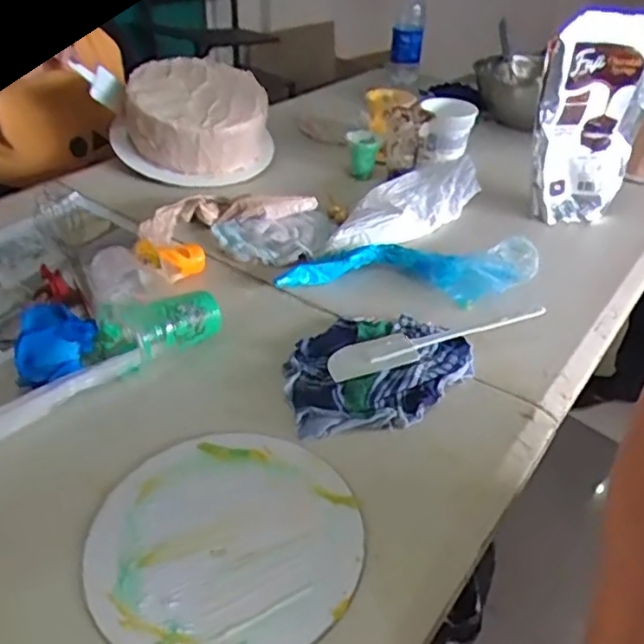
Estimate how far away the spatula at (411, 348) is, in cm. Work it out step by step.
Edges: (328, 368), (546, 310)
Real size ≈ 21.8 cm
Size in the image = √((546 − 328)² + (368 − 310)²) = 226 px
Focal length ≈ 630 px
Depth = focal length × real size / size in the image = 630 × 21.8 / 226 = 60.8 cm
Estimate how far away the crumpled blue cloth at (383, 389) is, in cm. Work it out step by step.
Edges: (284, 384), (473, 362)
Real size ≈ 17.7 cm
Size in the image = √((473 − 284)² + (384 − 362)²) = 190 px
Depth = focal length × real size / size in the image = 630 × 17.7 / 190 = 58.7 cm
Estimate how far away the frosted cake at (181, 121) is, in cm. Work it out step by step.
Edges: (109, 140), (272, 140)
Real size ≈ 24.9 cm
Size in the image = 272 − 109 = 163 px
Depth = focal length × real size / size in the image = 630 × 24.9 / 163 = 96.2 cm
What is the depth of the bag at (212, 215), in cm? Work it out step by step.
Edges: (138, 236), (315, 198)
Real size ≈ 22.8 cm
Size in the image = √((315 − 138)² + (236 − 198)²) = 181 px
Depth = focal length × real size / size in the image = 630 × 22.8 / 181 = 79.4 cm
